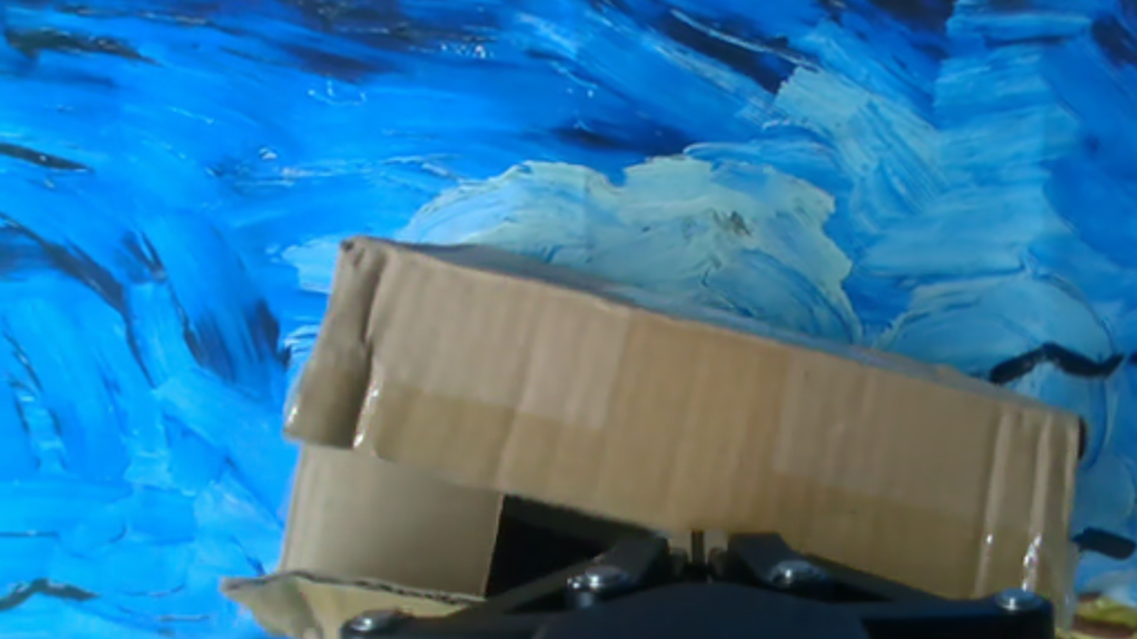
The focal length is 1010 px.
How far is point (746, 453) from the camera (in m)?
0.260
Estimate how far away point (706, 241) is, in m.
0.414
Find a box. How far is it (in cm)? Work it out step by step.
Location: (510, 377)
Edges: (291, 407), (1075, 458)
Size in pixels = sqrt((1075 - 291)^2 + (458 - 407)^2) = 786 px
True size ≈ 20.1 cm
Distance = focal length * true size / size in pixels = 1010 * 20.1 / 786 = 25.8 cm
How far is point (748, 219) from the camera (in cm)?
41.4
